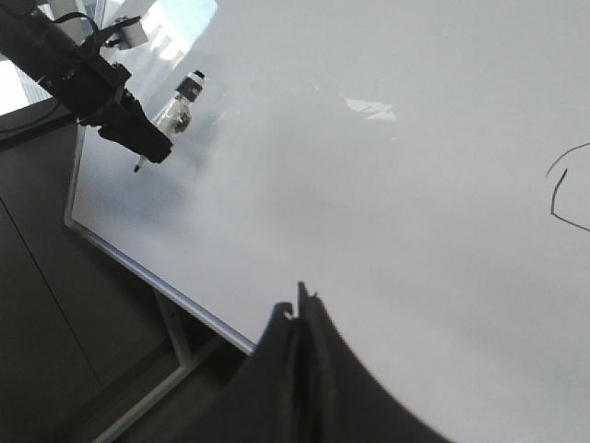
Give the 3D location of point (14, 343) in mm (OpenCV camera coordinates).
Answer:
(-593, 284, 978)

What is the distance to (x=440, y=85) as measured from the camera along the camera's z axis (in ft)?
1.343

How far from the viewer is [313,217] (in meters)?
0.498

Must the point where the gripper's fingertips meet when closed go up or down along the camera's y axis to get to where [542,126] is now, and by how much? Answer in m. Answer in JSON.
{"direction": "up", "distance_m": 0.098}

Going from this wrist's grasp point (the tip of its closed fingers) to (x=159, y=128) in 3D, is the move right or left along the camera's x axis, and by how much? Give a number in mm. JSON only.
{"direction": "left", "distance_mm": 156}

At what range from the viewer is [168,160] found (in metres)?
0.653

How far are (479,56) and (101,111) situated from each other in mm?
351

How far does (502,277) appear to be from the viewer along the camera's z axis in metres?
0.376

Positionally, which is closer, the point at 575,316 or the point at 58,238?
the point at 575,316

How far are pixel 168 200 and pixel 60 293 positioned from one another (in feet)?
1.767

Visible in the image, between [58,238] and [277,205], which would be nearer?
[277,205]

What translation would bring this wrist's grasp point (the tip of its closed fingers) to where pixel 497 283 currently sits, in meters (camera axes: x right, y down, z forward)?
(0.167, 0.028, 0.262)

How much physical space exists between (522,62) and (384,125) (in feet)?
0.414

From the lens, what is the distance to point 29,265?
0.951 meters

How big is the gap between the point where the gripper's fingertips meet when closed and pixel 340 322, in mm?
372

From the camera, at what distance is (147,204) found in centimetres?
68.6

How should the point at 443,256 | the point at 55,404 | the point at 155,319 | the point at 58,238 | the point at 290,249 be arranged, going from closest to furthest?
1. the point at 443,256
2. the point at 290,249
3. the point at 58,238
4. the point at 55,404
5. the point at 155,319

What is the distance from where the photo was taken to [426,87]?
418 millimetres

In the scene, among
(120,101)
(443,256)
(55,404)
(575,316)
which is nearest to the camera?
(575,316)

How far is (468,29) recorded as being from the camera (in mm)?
393

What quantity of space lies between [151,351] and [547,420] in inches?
44.04

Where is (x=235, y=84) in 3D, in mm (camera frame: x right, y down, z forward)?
(-71, -158, 569)

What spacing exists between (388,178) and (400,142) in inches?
1.41

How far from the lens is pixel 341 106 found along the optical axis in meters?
0.475

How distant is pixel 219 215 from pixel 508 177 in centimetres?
34.8

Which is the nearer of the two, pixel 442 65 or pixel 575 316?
pixel 575 316

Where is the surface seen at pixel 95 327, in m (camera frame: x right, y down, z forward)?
(-0.482, 0.285, 1.122)
